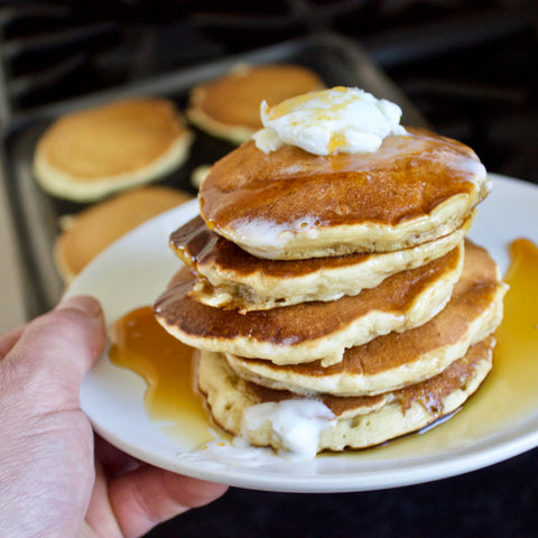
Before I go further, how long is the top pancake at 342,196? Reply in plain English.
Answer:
I make the top pancake at 342,196 about 9.6 centimetres.
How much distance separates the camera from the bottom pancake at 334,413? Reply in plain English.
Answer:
It's 34.3 centimetres away.
